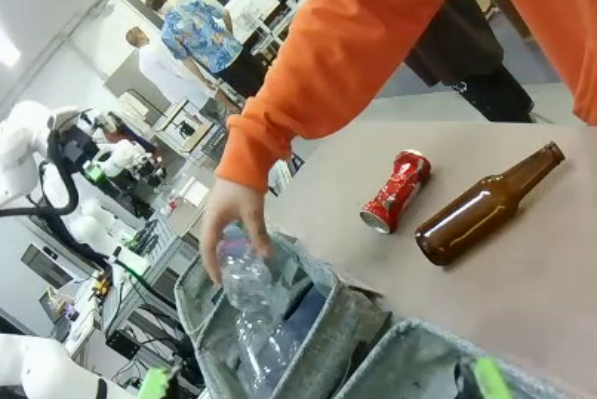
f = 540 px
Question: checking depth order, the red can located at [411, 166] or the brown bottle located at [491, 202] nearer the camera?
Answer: The brown bottle.

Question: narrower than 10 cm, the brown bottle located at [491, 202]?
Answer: Yes.

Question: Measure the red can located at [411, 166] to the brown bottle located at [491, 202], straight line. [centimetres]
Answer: 21.3 cm.

